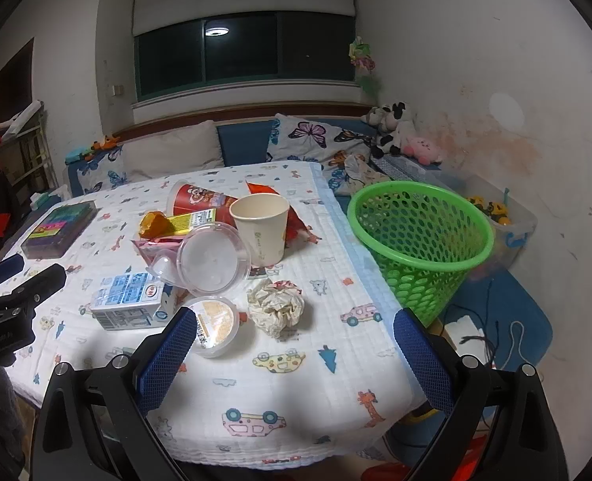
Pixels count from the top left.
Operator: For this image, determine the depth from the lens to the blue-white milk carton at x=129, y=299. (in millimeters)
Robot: Somewhere near 222 millimeters.
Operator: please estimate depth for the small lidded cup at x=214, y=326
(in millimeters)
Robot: Depth: 220 millimeters.
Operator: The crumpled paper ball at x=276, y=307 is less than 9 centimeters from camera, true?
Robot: no
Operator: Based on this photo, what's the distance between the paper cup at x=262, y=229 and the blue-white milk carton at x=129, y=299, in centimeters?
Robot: approx 18.2 centimeters
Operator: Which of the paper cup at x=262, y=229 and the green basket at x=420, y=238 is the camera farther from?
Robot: I'd go with the green basket.
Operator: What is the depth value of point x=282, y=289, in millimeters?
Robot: Estimated at 243 millimeters.
